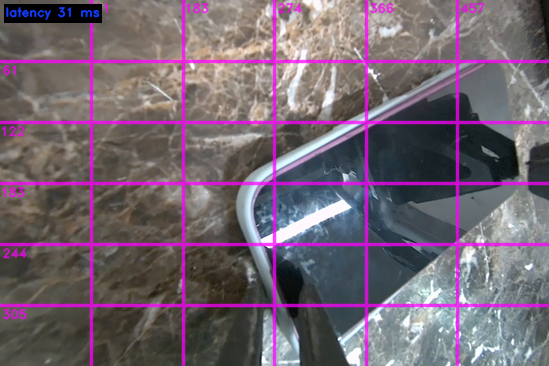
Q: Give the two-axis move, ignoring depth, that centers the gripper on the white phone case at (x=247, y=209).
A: left by 1.0 cm and up by 3.3 cm
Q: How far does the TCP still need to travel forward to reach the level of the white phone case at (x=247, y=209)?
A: around 0.8 cm
